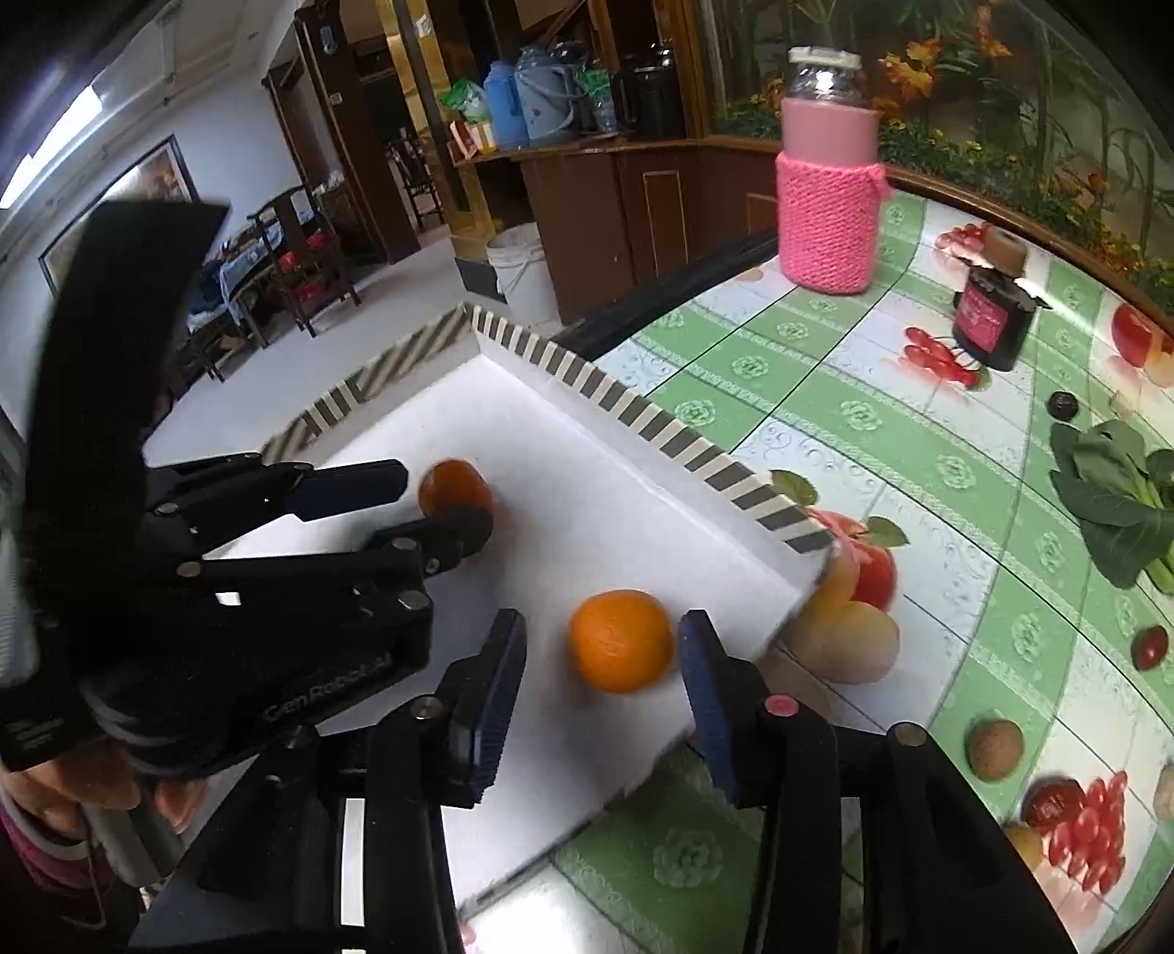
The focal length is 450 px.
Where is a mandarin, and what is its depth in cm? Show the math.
Pixel: (621, 634)
Opposite edges: (610, 590), (631, 691)
Apparent size = √((631 − 610)² + (691 − 590)²) = 103 px
True size ≈ 3.1 cm
Depth = focal length × true size / apparent size = 450 × 3.1 / 103 = 13.5 cm
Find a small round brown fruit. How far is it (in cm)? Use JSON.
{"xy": [450, 485], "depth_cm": 16.2}
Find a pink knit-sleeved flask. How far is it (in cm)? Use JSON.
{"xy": [833, 187], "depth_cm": 20.5}
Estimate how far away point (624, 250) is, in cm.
120.2
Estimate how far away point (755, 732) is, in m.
0.072
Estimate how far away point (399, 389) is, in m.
0.229
